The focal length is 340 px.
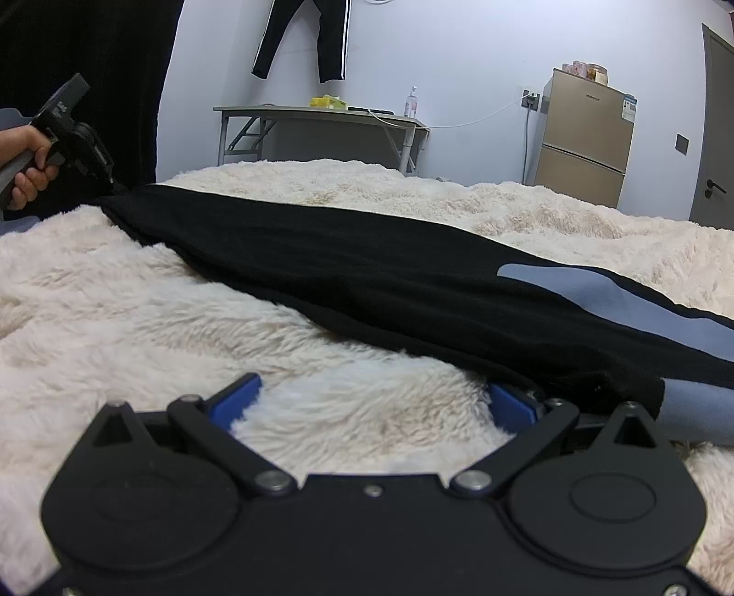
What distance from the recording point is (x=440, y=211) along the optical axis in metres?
0.431

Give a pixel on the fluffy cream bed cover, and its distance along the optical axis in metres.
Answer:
(319, 334), 0.156 metres

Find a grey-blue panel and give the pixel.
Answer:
[585,289]

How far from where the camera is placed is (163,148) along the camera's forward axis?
1467 mm

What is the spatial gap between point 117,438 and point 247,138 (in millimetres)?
1886

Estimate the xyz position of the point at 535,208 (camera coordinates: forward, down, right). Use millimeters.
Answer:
(504, -151, 261)

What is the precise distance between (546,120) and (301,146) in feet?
4.049

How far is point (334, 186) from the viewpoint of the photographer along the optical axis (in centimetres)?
45.3

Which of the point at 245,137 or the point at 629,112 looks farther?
the point at 245,137

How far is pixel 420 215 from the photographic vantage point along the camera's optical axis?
16.16 inches

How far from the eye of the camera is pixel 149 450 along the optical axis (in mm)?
56

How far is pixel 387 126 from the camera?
1.200m

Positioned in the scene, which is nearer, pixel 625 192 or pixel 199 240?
pixel 199 240

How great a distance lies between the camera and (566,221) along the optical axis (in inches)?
20.23

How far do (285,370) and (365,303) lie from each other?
4.6cm

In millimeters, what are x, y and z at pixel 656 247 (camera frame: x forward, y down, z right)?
(431, -90, 479)

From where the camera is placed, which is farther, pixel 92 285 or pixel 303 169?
pixel 303 169

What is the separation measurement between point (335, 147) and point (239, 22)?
1156 millimetres

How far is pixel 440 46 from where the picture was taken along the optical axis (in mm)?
1328
